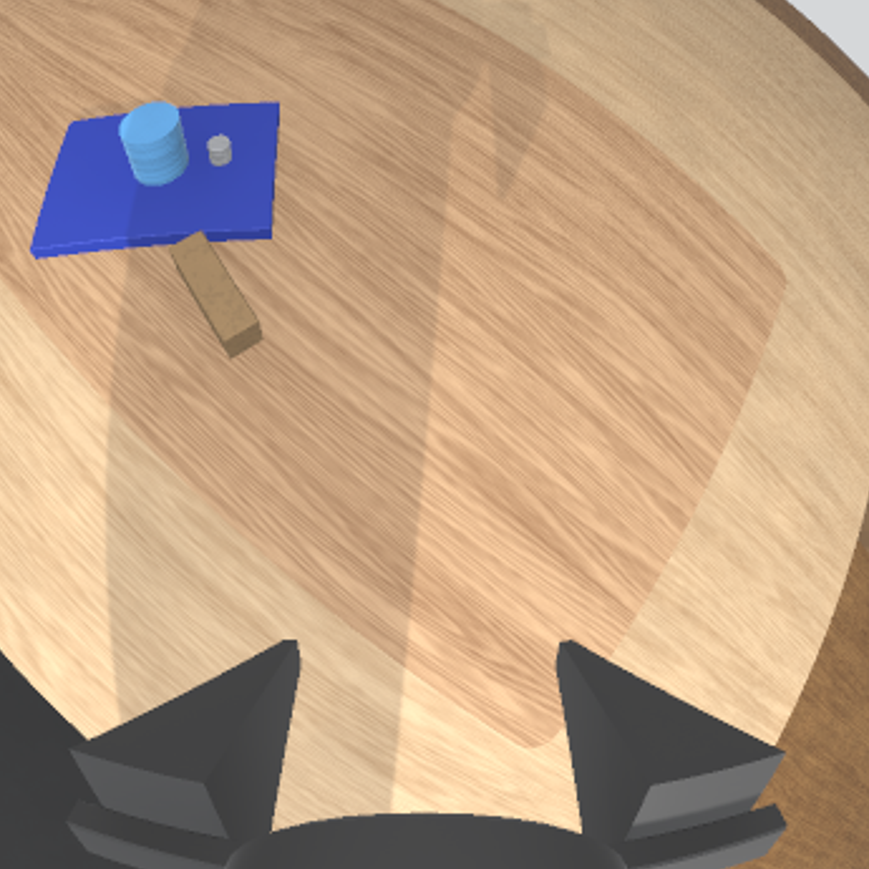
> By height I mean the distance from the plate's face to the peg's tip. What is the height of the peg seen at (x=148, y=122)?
2.9 centimeters
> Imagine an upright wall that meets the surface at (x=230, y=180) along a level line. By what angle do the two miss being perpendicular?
0°
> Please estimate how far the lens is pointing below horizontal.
72°
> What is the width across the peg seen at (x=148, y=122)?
2.8 centimeters
